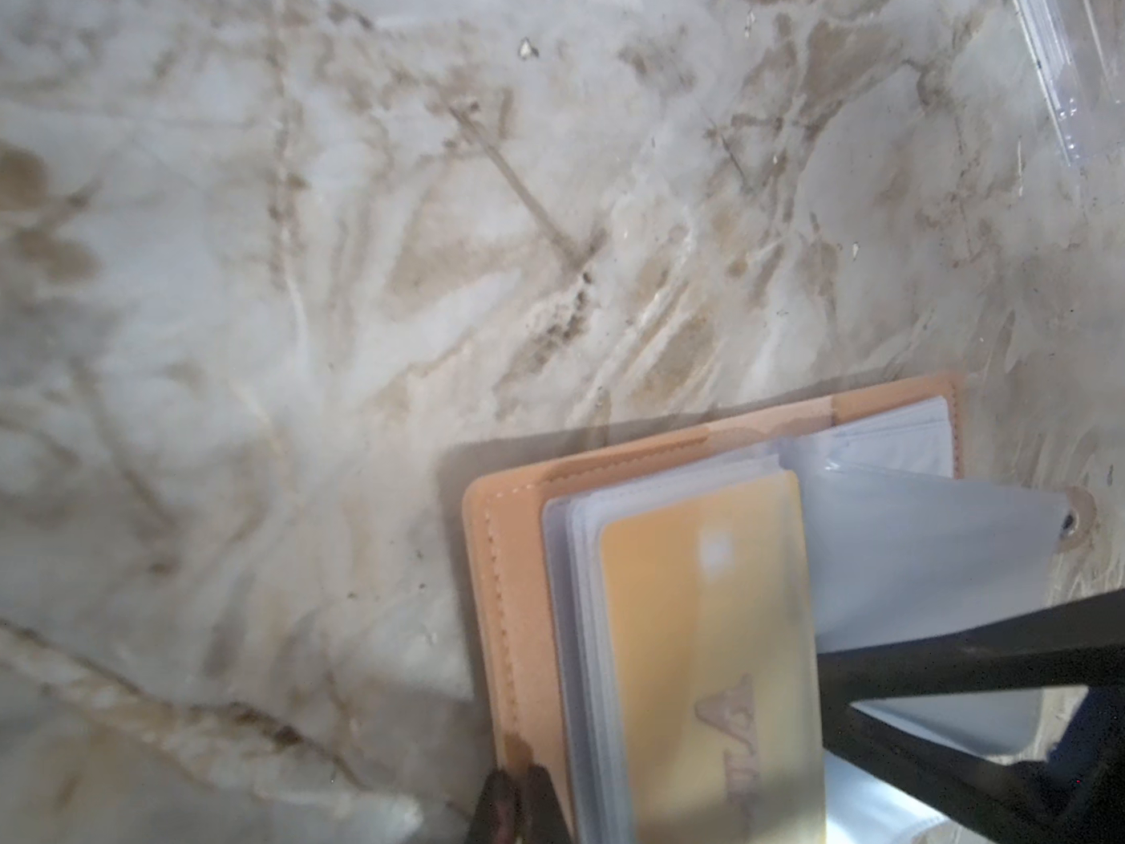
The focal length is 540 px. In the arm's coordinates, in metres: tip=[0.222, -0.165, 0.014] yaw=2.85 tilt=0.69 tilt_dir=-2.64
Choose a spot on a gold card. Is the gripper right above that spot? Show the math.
Gold card: pixel (706, 578)
Spot straight below the gripper: (511, 792)
Offset right in the picture ≈ 0.030 m
Offset up in the picture ≈ 0.036 m
Picture right, in the arm's axes = (cos(yaw), sin(yaw)) = (cos(2.85), sin(2.85)) = (-0.958, 0.287)
Picture up, in the arm's axes = (-sin(yaw), cos(yaw)) = (-0.287, -0.958)
Move = offset right * picture right + offset up * picture up = 0.030 * (-0.958, 0.287) + 0.036 * (-0.287, -0.958) = (-0.039, -0.026) m
Goal = tip + move = (0.222, -0.165) + (-0.039, -0.026) = (0.183, -0.191) m
Length of the move = sqrt((-0.039)^2 + (-0.026)^2) = 0.047 m
Lined up (within 0.02 m)? 0.047 >= 0.02, so no
